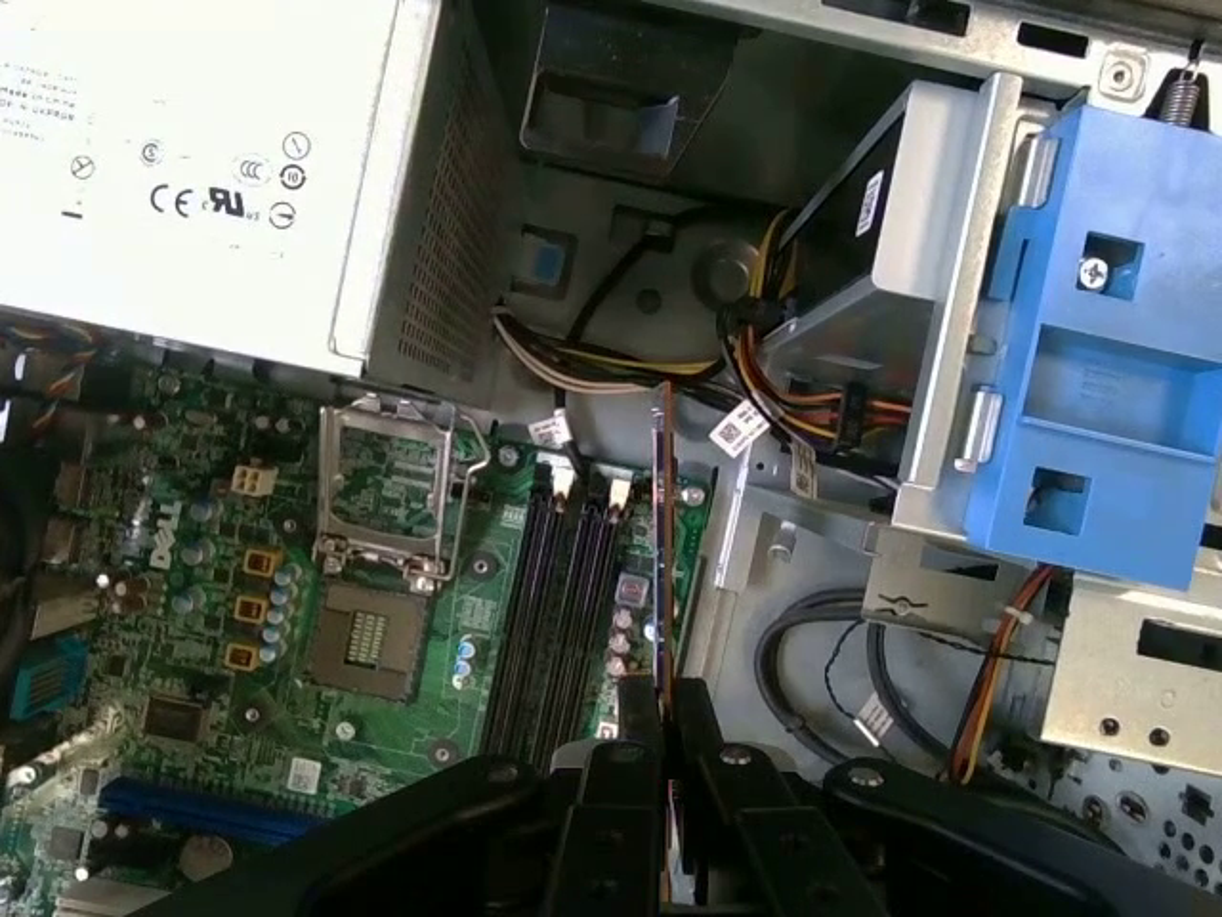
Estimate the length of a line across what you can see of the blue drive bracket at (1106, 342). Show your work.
Physical size ~ 8.2 cm
Edges: (1084, 568), (1130, 116)
Size in the image = sqrt((1130 - 1084)**2 + (568 - 116)**2) = 454 px
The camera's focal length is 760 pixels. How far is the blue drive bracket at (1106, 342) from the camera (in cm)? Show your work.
Depth = focal length * physical size / size in the image = 760 * 8.2 / 454 = 13.7 cm
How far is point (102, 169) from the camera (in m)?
0.143
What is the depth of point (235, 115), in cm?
14.3
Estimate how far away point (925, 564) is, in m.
0.249
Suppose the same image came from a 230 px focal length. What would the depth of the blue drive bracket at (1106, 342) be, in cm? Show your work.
Depth = focal length * physical size / size in the image = 230 * 8.2 / 454 = 4.2 cm
